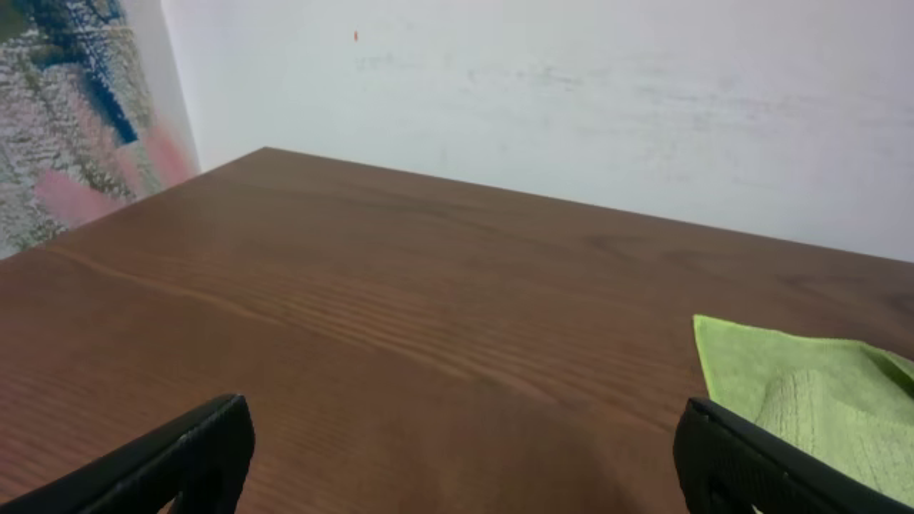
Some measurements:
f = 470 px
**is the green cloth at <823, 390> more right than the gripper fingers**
Yes

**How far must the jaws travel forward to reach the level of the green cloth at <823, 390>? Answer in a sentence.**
Looking down the gripper's axis, the fingertips are behind the green cloth at <823, 390> by 191 mm.

